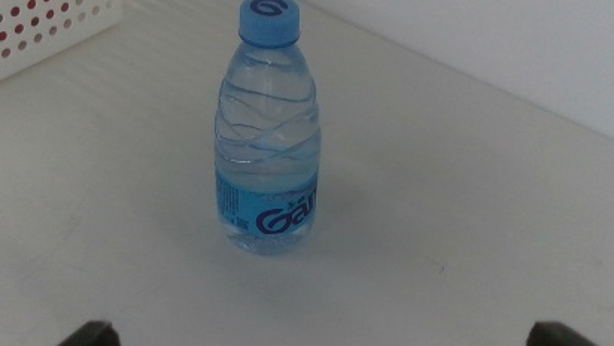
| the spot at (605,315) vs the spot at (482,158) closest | spot at (605,315) |
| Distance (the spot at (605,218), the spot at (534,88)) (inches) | 5.7 |
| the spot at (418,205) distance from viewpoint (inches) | 19.1 |
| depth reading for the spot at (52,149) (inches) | 19.8 |
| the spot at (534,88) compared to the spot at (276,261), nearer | spot at (276,261) |
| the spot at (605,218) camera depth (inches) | 19.1 |
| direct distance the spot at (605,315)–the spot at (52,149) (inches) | 15.7 |
